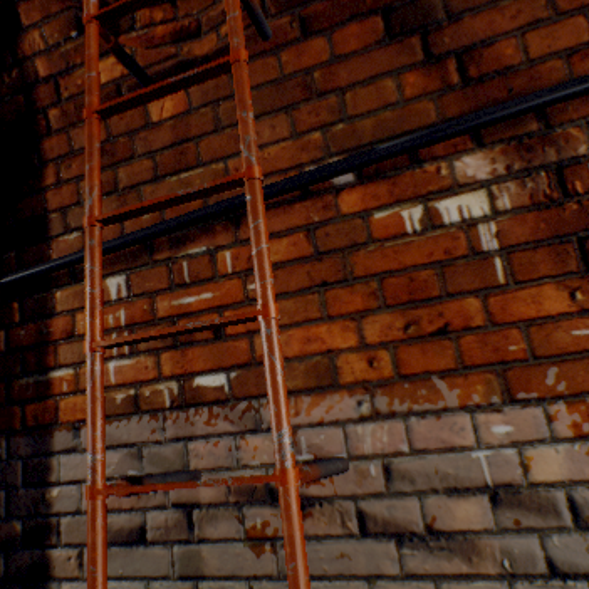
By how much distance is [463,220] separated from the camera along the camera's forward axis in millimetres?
1457

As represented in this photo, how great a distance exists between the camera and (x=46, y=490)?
5.50 feet

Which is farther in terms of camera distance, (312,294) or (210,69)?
(312,294)

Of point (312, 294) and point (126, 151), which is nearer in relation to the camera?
point (312, 294)

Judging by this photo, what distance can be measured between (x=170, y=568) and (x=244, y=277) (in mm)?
853

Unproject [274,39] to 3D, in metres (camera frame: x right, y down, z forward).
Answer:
(-0.07, -0.78, 1.61)

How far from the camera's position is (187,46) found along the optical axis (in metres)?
1.69

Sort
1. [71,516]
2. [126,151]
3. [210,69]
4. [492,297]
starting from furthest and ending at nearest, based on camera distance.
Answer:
[126,151] > [71,516] > [492,297] > [210,69]

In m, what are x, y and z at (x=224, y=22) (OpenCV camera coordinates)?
(-0.23, -0.86, 1.66)

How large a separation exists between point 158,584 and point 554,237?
55.2 inches

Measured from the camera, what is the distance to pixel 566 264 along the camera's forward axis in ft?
4.51

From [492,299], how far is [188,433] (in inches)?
35.9

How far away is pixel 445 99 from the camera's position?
4.92ft

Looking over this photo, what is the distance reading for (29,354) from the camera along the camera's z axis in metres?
1.79

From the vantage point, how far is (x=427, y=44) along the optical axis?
1.51 m

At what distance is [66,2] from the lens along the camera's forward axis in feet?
5.65

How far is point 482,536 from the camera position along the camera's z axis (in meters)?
1.32

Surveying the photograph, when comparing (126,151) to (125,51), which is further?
(126,151)

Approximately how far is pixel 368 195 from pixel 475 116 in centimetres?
33

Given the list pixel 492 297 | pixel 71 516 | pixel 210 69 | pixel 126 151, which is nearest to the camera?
pixel 210 69

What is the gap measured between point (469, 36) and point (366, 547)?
1355 millimetres

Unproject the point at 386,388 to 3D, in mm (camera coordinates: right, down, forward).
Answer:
(229, 242, 1440)

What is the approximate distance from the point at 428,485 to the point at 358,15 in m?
1.29
